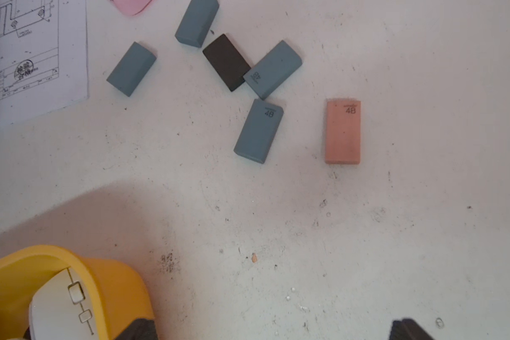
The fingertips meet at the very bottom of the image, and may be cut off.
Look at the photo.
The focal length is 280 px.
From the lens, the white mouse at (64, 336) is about 6.9 inches away.
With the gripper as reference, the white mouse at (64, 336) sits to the left.
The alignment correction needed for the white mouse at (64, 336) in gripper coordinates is 5.4 inches to the left and 2.9 inches down.
